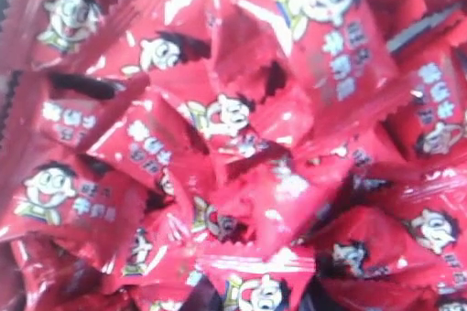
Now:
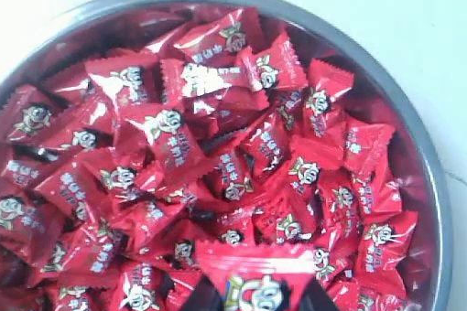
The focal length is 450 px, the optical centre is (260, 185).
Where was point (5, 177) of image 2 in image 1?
[41, 132]
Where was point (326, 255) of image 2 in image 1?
out of view
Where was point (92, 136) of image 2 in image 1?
[175, 48]
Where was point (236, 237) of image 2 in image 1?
[444, 227]
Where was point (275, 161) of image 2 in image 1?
out of view
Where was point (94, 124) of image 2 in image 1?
[175, 24]
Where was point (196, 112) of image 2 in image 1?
out of view
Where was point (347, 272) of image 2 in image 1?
out of view
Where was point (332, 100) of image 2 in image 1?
out of view
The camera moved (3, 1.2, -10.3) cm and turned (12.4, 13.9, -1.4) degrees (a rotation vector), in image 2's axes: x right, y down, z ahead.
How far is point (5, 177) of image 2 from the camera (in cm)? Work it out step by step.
Match in image 1: (41, 132)
Lens distortion: small
With the camera's turn undone = (41, 132) rotated by (-12.4, -13.9, 1.4) degrees = (-114, 222)
Disparity in x = -114 - 5 = -119 px
Pixels from centre = -114 - 260 = -374 px
Depth = (focal length * move right - pixels from centre * move ahead) / disparity = (450 * 3 - (-374) * (-10.3)) / (-119) = (1350 - 3852.2) / (-119) = -2502.2 / (-119) = 21.0 cm
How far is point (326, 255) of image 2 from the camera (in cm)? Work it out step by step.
Match in image 1: out of view, so can't triangulate
Estimated depth ~ 22.8 cm
